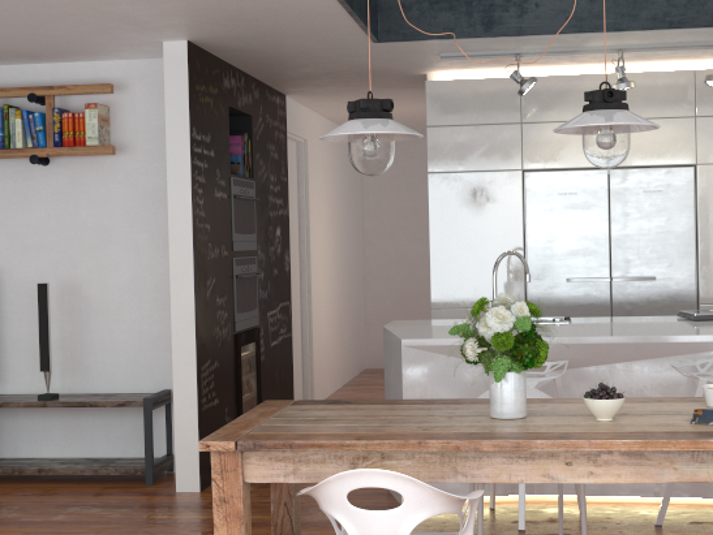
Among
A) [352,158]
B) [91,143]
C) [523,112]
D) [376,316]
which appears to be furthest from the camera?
[376,316]

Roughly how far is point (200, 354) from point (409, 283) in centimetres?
609

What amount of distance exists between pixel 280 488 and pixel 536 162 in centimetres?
373

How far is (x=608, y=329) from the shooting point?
19.4 feet

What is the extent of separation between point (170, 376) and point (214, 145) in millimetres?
1427

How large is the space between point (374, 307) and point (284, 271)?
12.8 feet

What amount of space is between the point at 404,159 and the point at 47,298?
6131 mm

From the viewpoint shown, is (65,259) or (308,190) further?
(308,190)

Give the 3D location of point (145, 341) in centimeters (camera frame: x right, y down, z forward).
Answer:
(-128, 45, 706)

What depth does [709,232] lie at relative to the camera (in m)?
7.45

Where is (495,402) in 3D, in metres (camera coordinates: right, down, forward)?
(0.49, 0.48, 4.04)

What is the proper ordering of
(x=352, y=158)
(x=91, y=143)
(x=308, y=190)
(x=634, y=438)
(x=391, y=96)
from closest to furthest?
1. (x=634, y=438)
2. (x=352, y=158)
3. (x=91, y=143)
4. (x=391, y=96)
5. (x=308, y=190)

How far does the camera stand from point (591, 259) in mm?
7589

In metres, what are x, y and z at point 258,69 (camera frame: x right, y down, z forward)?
(-0.63, -1.28, 7.53)

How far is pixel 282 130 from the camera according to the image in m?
8.68

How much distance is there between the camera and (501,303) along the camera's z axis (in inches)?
161

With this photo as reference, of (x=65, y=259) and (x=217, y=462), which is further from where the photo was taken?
(x=65, y=259)

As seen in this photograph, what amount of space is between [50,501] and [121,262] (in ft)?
4.97

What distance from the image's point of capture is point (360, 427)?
3.96 meters

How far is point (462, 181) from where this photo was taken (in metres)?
7.70

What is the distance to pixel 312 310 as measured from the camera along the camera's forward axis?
9697mm

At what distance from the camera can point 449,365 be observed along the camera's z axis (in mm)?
5862

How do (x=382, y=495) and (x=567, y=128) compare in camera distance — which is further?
(x=382, y=495)
